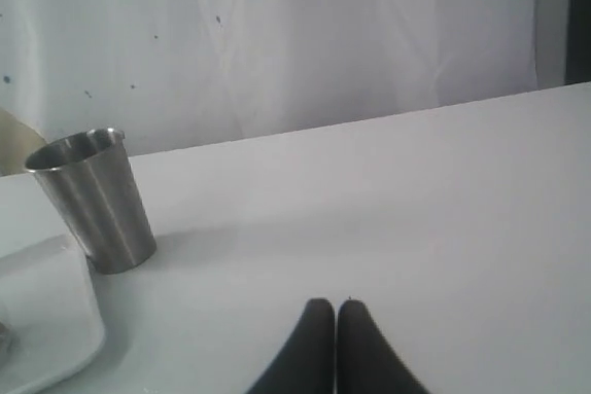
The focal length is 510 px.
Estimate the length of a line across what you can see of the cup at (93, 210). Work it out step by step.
Real size: about 13.8 cm
Edges: (69, 137), (114, 272)
Apparent size = sqrt((114 - 69)^2 + (272 - 137)^2) = 142 px
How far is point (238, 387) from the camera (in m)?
0.34
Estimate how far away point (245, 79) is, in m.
0.71
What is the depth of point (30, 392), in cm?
36.3
